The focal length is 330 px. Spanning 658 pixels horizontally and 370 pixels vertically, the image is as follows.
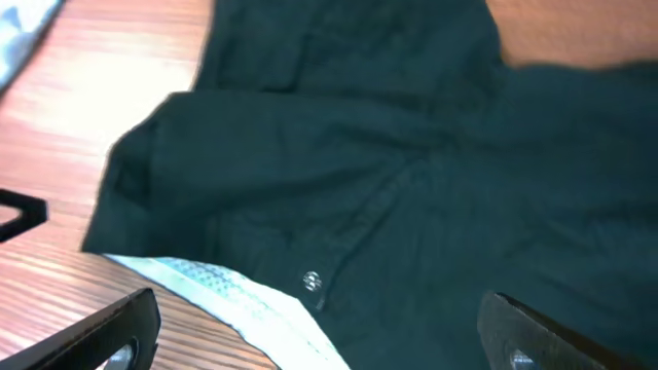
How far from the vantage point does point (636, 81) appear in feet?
1.027

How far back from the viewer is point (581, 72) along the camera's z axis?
0.320 meters

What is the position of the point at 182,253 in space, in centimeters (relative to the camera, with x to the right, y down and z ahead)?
(-13.8, 6.7, 32.1)

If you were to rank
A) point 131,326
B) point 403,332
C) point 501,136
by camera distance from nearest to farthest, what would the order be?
point 131,326, point 403,332, point 501,136

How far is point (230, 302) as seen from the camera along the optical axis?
310 mm

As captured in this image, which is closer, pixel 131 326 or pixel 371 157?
pixel 131 326

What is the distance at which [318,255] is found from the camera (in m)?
0.311

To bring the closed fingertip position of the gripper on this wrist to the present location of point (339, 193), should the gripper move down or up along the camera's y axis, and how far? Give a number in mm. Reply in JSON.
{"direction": "up", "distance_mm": 26}

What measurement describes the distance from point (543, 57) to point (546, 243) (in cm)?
18.3

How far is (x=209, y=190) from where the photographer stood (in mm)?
327

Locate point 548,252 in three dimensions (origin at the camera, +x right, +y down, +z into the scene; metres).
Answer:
(0.195, 0.060, 0.290)

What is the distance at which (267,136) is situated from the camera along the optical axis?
33.6cm

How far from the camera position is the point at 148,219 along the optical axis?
0.319 m

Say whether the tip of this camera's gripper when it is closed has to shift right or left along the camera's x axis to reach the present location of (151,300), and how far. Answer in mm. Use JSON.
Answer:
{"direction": "left", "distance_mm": 48}

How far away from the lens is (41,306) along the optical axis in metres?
0.329

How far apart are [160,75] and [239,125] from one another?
115 mm

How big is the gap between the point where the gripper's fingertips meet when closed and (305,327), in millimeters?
228

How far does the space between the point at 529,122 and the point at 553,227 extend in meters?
0.100

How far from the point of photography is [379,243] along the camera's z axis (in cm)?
30.7

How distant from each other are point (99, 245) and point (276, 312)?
0.583 feet

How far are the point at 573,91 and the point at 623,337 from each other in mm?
219

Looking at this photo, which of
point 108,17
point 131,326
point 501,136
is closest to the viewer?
point 131,326

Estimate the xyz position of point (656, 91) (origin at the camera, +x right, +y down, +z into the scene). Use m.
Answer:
(0.309, -0.086, 0.309)

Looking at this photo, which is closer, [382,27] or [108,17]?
[382,27]

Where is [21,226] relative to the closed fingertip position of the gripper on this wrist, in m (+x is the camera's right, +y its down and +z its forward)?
(-0.187, -0.009, 0.108)

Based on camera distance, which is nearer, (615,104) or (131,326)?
(131,326)

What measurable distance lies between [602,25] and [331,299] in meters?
0.376
